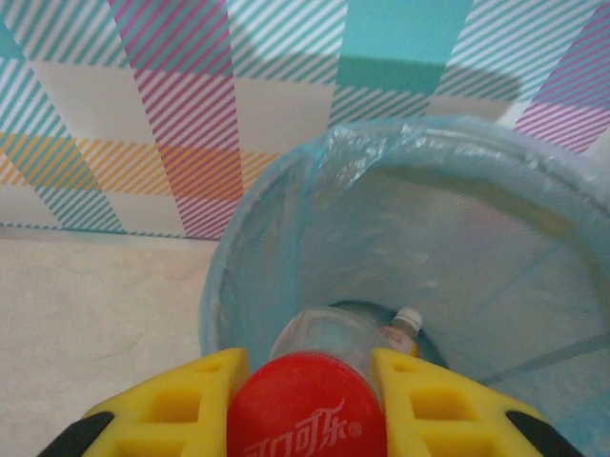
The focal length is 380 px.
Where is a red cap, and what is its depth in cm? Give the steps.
Pixel: (306, 405)
Edge pixels: (231, 404), (378, 404)
Size in pixels = 378 - 231 = 147 px
True size ≈ 2.9 cm
Distance = focal length × true size / size in pixels = 380 × 2.9 / 147 = 7.5 cm
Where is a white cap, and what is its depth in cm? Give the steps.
Pixel: (407, 314)
Edge pixels: (400, 310), (421, 324)
Size in pixels = √((421 - 400)² + (324 - 310)²) = 25 px
True size ≈ 2.8 cm
Distance = focal length × true size / size in pixels = 380 × 2.8 / 25 = 42.6 cm
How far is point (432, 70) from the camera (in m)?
0.31
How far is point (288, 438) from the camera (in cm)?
7.1
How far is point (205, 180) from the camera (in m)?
0.43
